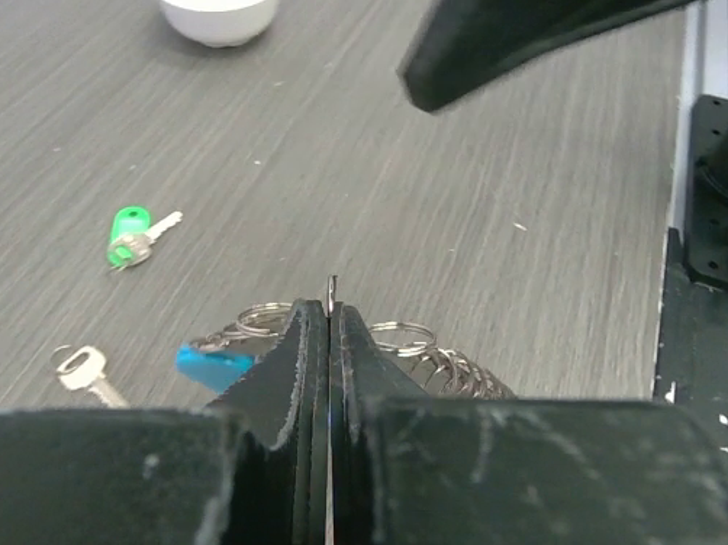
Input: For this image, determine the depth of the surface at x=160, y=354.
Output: I'd say 12.7 inches.
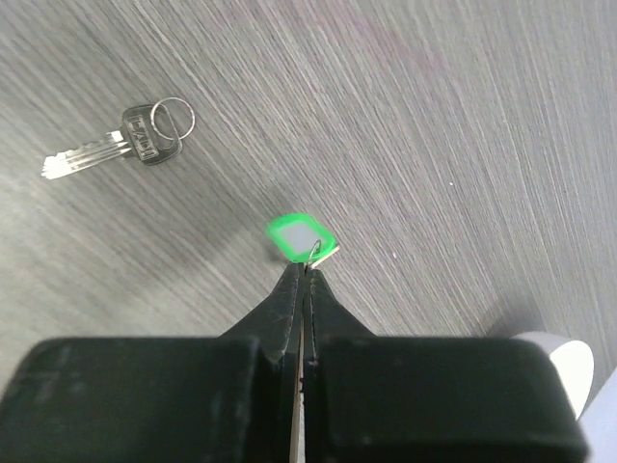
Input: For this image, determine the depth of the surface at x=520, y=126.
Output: I'd say 11.0 inches.
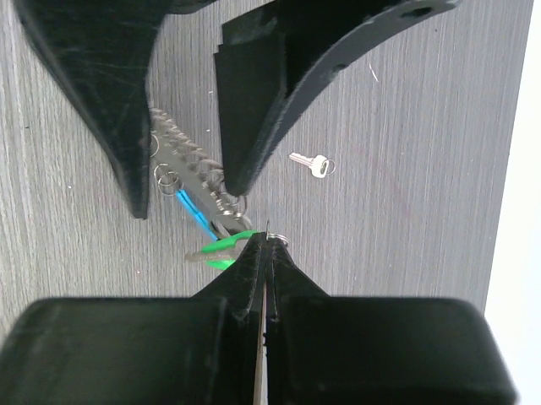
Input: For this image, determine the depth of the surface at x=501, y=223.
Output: I'd say 22.7 inches.
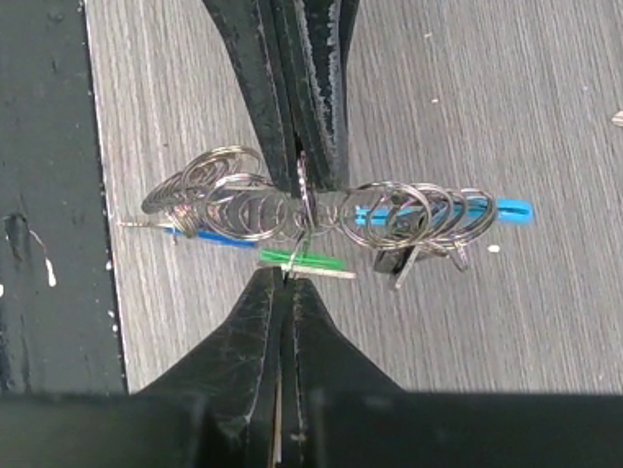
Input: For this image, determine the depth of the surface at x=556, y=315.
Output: I'd say 12.7 inches.
